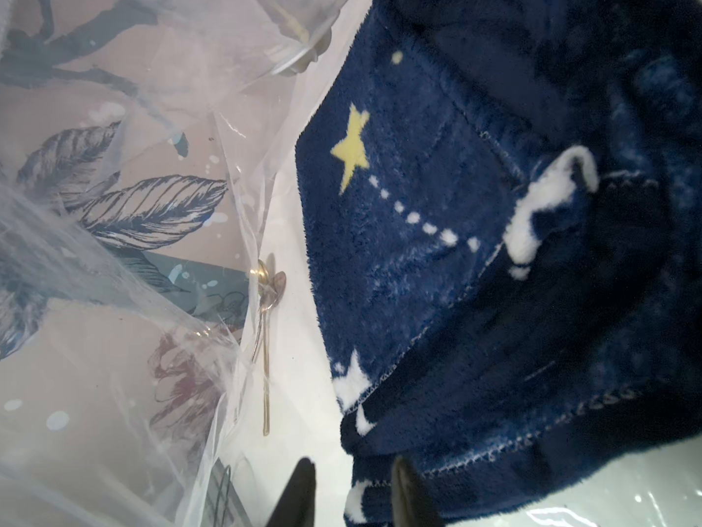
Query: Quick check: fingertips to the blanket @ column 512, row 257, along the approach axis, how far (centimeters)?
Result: 7.5 cm.
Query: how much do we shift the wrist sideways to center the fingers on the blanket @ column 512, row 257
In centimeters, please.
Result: My estimate is 7.2 cm right.
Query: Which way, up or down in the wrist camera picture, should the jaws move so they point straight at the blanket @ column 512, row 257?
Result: Move the hand up.
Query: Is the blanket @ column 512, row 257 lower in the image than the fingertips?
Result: No.
